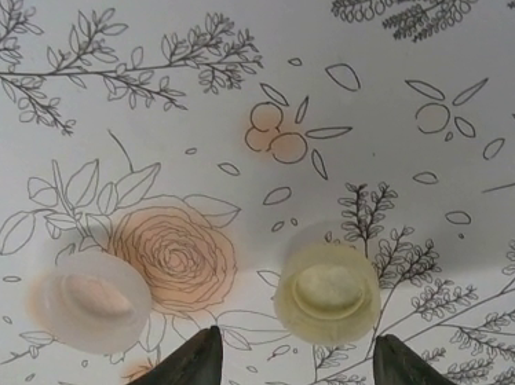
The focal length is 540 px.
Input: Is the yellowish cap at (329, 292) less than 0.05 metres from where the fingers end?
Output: Yes.
